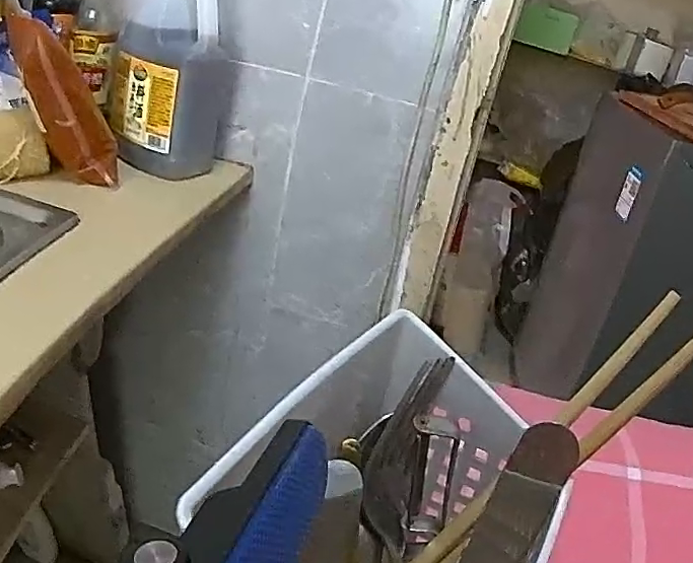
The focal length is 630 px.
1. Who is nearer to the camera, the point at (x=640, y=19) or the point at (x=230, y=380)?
The point at (x=230, y=380) is closer.
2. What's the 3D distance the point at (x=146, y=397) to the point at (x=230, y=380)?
About 16.2 centimeters, straight-line.
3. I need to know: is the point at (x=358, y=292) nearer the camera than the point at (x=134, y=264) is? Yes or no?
no
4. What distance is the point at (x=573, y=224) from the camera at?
About 138.0 centimeters from the camera.
